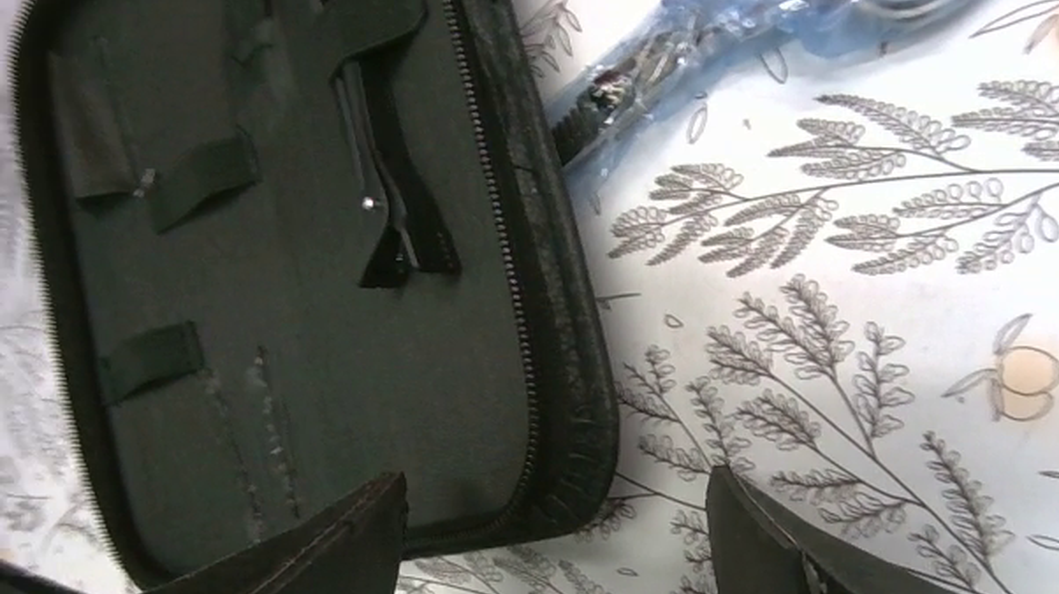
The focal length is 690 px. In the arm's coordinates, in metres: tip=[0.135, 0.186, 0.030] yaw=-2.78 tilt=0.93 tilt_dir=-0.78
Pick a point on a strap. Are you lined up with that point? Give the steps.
Strap: pixel (159, 357)
Where the gripper would land if it went straight down: (557, 490)
Error right in the picture ≈ -0.147 m
Error up in the picture ≈ 0.029 m
Picture right, in the arm's axes = (cos(yaw), sin(yaw)) = (cos(-2.78), sin(-2.78)) = (-0.935, -0.354)
Picture up, in the arm's axes = (-sin(yaw), cos(yaw)) = (0.354, -0.935)
Move = error right * picture right + error up * picture up = -0.147 * (-0.935, -0.354) + 0.029 * (0.354, -0.935) = (0.148, 0.025) m
Goal = tip + move = (0.135, 0.186) + (0.148, 0.025) = (0.283, 0.211) m
Distance to move = sqrt(0.148^2 + 0.025^2) = 0.150 m
Lined up (within 0.02 m)? 0.150 >= 0.02, so no
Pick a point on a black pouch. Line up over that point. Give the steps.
Black pouch: pixel (319, 287)
Where the gripper would land if it went straight down: (557, 490)
Error right in the picture ≈ -0.089 m
Error up in the picture ≈ 0.050 m
Picture right, in the arm's axes = (cos(yaw), sin(yaw)) = (cos(-2.78), sin(-2.78)) = (-0.935, -0.354)
Picture up, in the arm's axes = (-sin(yaw), cos(yaw)) = (0.354, -0.935)
Move = error right * picture right + error up * picture up = -0.089 * (-0.935, -0.354) + 0.050 * (0.354, -0.935) = (0.101, -0.015) m
Goal = tip + move = (0.135, 0.186) + (0.101, -0.015) = (0.236, 0.171) m
Distance to move = sqrt(0.101^2 + (-0.015)^2) = 0.102 m
Lined up already (within 0.02 m)? 0.102 >= 0.02, so no
